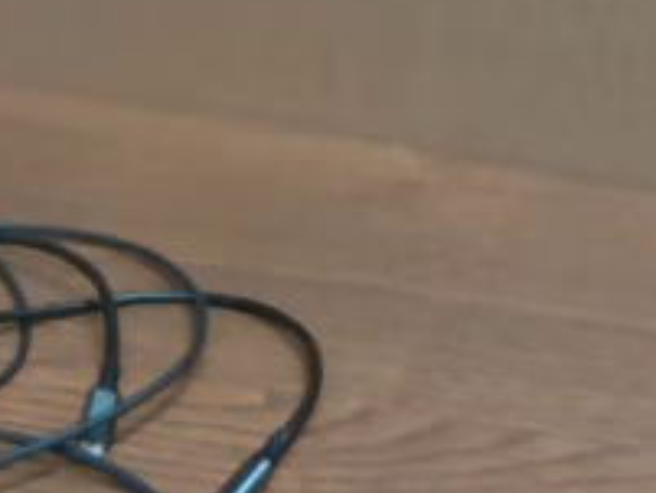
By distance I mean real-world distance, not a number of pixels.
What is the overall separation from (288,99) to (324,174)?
0.231 feet

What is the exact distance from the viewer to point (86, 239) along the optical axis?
49.8 centimetres

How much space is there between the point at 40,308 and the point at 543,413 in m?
0.202

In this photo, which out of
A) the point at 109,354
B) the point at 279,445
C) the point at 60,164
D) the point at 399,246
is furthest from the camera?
the point at 60,164

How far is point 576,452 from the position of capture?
1.257 feet

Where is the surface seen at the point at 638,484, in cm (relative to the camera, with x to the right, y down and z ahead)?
(11.2, 8.7, 36.9)

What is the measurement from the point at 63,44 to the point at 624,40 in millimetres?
319

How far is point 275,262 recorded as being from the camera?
0.496 metres

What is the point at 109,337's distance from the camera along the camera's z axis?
426 mm

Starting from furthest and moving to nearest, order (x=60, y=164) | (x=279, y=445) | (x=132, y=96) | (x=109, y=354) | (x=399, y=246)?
(x=132, y=96) → (x=60, y=164) → (x=399, y=246) → (x=109, y=354) → (x=279, y=445)

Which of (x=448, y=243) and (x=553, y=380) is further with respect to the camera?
(x=448, y=243)

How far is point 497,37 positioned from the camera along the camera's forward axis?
589 mm

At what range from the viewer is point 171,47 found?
0.636 metres

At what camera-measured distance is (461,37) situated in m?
0.594

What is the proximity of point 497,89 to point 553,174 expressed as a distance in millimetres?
58

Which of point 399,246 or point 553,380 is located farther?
point 399,246

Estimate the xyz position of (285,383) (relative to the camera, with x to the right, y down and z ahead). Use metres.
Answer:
(-0.014, 0.052, 0.413)

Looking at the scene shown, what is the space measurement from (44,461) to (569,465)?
0.179 metres

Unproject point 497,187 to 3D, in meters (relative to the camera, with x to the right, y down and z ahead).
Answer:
(0.096, -0.033, 0.587)

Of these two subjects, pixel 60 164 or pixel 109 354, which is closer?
pixel 109 354

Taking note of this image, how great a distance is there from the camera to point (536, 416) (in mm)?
403

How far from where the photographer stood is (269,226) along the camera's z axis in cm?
52.9

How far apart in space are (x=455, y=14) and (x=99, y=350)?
0.281 m
